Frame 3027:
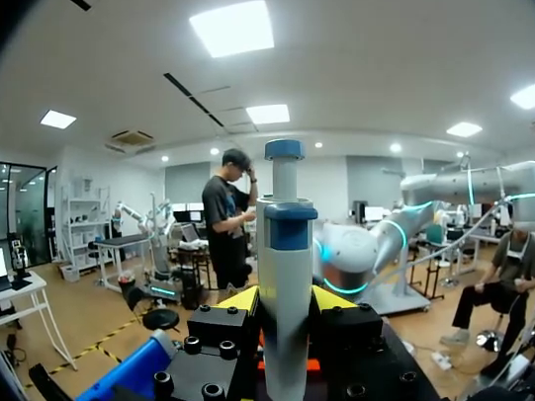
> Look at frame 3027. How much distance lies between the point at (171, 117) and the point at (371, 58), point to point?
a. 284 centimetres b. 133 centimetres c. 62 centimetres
a. 284 centimetres
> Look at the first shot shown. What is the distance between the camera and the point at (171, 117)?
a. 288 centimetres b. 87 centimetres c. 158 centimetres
a. 288 centimetres
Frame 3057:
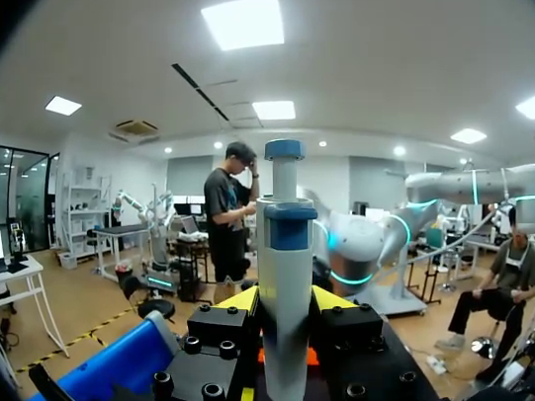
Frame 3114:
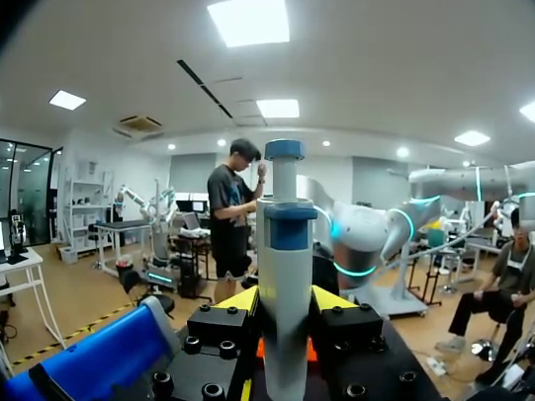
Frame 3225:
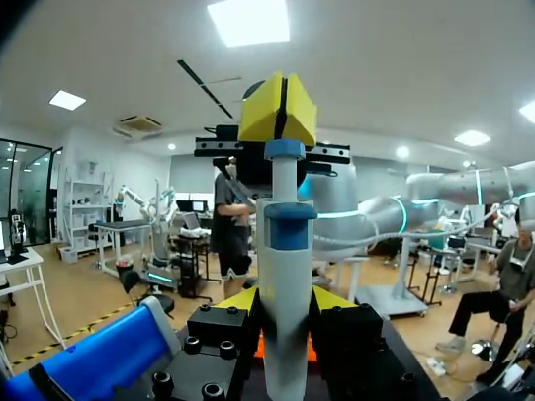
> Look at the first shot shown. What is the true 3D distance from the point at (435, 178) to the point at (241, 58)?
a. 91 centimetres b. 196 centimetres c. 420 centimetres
b. 196 centimetres
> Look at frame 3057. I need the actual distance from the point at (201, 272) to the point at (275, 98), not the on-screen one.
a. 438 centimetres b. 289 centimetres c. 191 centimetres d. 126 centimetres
b. 289 centimetres
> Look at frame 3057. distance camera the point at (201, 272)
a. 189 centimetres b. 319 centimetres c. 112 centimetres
b. 319 centimetres
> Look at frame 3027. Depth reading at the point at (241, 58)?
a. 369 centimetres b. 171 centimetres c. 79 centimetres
b. 171 centimetres
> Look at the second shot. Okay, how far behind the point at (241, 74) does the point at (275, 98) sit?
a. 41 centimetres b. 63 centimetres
b. 63 centimetres
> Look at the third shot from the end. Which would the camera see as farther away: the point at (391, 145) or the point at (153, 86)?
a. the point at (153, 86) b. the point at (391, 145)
b. the point at (391, 145)
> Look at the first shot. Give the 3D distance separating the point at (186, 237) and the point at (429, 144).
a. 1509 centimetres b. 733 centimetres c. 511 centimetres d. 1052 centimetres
c. 511 centimetres
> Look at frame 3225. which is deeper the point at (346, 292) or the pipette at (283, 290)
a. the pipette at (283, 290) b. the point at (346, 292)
b. the point at (346, 292)
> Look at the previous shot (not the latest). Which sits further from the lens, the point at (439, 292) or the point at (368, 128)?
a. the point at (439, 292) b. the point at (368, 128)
b. the point at (368, 128)
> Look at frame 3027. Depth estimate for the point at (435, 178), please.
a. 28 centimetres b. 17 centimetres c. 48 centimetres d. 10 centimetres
c. 48 centimetres
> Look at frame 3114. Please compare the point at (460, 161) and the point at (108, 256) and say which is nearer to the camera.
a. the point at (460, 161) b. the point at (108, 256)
b. the point at (108, 256)
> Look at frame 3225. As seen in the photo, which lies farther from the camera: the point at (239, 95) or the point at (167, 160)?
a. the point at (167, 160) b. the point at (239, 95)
a. the point at (167, 160)
